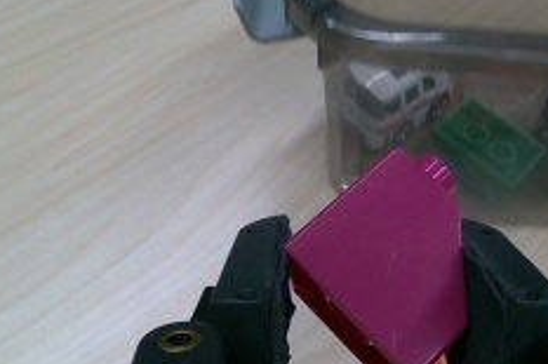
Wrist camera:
[request] in the photo, does the magenta block at pixel x=377, y=275 have to go down or up to get to the white toy car? Format: JSON
[reply] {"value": "up"}
[request] Is the magenta block at pixel x=377, y=275 thinner than 2 cm in width? Format: JSON
[reply] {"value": false}
[request] Look at the white toy car. Is the magenta block at pixel x=377, y=275 farther from the camera than that, or closer? Format: JSON
[reply] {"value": "closer"}
